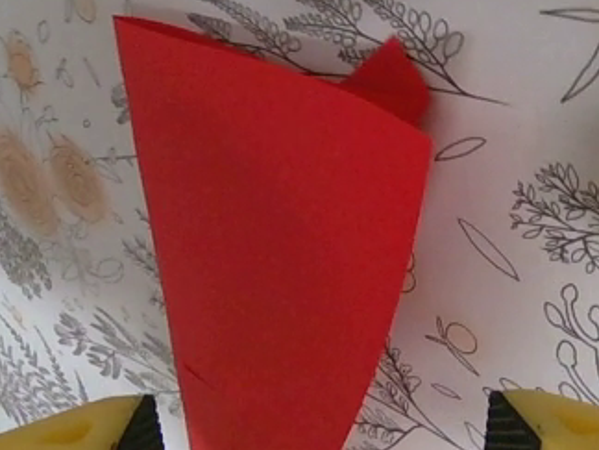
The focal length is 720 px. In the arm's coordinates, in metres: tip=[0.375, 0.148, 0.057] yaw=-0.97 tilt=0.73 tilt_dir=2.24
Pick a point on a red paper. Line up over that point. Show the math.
Red paper: pixel (283, 182)
Where the gripper would land: (499, 260)
Gap right in the image: about -0.044 m
Gap up in the image: about 0.003 m
Image right, in the arm's axes = (cos(yaw), sin(yaw)) = (cos(-0.97), sin(-0.97)) = (0.565, -0.825)
Image up, in the arm's axes = (-sin(yaw), cos(yaw)) = (0.825, 0.565)
Move = gap right * image right + gap up * image up = -0.044 * (0.565, -0.825) + 0.003 * (0.825, 0.565) = (-0.022, 0.038) m
Target = tip + move = (0.375, 0.148) + (-0.022, 0.038) = (0.353, 0.186) m
Distance to move = sqrt((-0.022)^2 + 0.038^2) = 0.044 m
Lined up already (within 0.02 m)? 0.044 >= 0.02, so no
